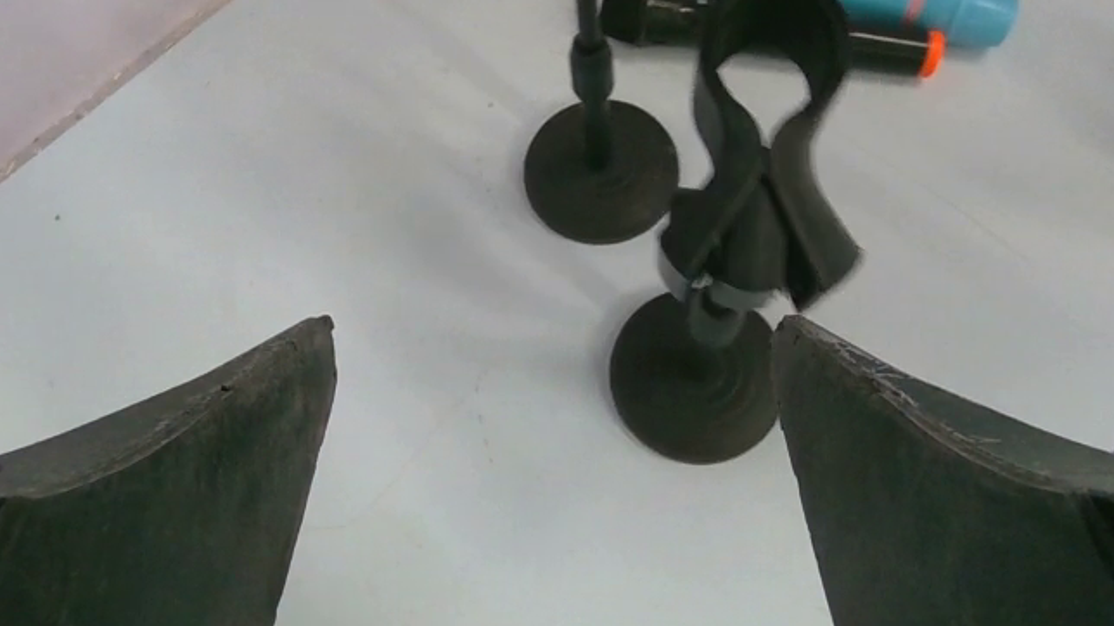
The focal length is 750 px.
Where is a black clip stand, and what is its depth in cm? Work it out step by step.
Location: (755, 237)
Edges: (675, 197), (858, 249)
Size in the image = √((858 - 675)² + (249 - 197)²) = 190 px
Actual size ≈ 5.1 cm
Distance from the camera = focal length · actual size / size in the image = 750 · 5.1 / 190 = 20.1 cm
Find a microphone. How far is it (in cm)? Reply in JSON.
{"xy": [653, 14], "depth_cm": 53.6}
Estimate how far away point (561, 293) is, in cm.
50.1
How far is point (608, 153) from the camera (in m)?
0.504
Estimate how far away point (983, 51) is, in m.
0.543
